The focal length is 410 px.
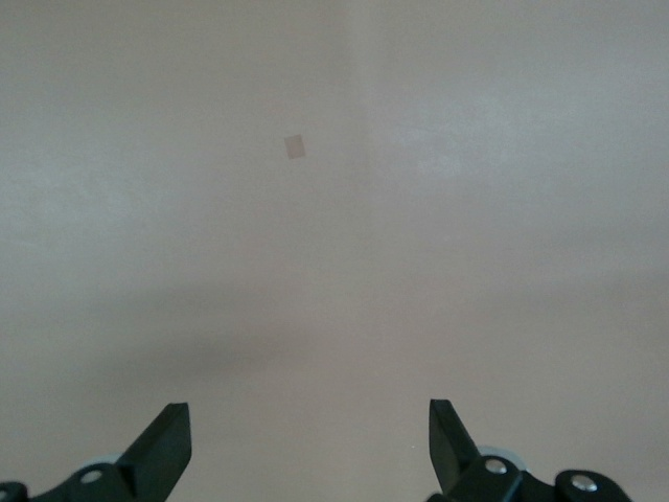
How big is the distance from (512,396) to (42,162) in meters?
0.75

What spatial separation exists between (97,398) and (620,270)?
790 mm

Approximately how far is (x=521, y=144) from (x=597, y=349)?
0.33m

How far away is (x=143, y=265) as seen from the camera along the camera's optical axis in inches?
22.31

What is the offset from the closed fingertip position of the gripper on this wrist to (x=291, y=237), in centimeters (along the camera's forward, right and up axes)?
(40.2, -5.5, 8.7)

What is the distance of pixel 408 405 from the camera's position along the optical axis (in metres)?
0.61

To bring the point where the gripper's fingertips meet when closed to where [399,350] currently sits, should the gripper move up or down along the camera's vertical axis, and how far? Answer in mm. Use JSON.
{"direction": "down", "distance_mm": 77}

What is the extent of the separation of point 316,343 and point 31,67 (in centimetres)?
52.9

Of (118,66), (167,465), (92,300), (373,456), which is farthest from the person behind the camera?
(373,456)

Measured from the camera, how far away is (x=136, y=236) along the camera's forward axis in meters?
0.56

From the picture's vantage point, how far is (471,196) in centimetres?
56.6

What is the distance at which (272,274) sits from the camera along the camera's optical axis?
57.3cm

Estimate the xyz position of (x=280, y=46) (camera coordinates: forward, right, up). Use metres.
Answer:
(0.532, -0.075, 0.276)

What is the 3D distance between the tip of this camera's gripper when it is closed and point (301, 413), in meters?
0.47

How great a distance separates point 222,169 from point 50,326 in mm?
336

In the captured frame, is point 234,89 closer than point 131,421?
Yes

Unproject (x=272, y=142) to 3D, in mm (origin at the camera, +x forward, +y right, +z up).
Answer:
(549, -89, 153)

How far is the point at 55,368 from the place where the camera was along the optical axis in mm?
583

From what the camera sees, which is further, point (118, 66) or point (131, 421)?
point (131, 421)

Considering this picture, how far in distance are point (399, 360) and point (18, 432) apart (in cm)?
57.3

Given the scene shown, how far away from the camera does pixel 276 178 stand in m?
0.56

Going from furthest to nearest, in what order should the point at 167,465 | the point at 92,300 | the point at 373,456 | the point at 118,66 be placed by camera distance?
the point at 373,456
the point at 92,300
the point at 118,66
the point at 167,465

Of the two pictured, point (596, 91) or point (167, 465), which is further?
point (596, 91)

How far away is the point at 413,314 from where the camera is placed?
0.59 m

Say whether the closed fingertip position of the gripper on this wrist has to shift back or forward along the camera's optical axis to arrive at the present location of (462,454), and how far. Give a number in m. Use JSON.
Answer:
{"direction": "back", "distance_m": 0.051}

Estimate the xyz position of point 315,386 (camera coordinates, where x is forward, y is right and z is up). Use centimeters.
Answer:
(59.8, -3.3, -19.3)

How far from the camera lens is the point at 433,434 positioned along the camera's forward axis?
14.5 cm
